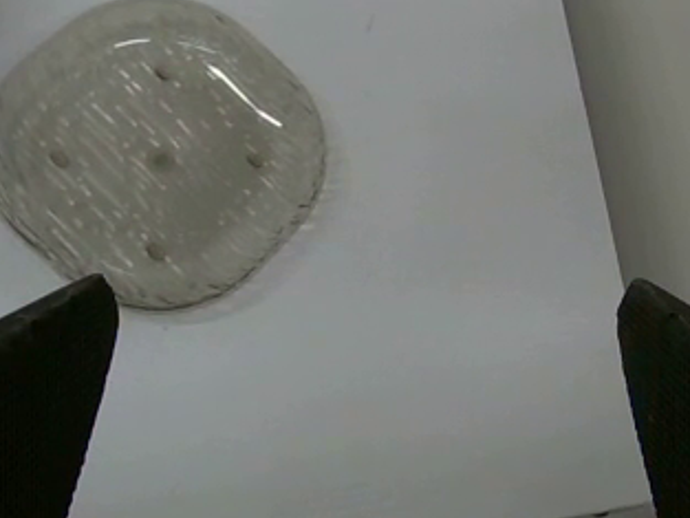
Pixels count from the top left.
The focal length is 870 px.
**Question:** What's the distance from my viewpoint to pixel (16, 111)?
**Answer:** 40.2 cm

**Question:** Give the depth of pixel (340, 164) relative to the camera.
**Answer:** 43.2 cm

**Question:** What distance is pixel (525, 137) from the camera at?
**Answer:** 45.6 cm

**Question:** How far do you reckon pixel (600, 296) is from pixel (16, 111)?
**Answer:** 30.0 cm

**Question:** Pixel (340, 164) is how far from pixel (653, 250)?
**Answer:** 17.5 cm

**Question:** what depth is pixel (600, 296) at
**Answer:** 44.6 cm

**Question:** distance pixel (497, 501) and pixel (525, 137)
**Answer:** 18.5 cm

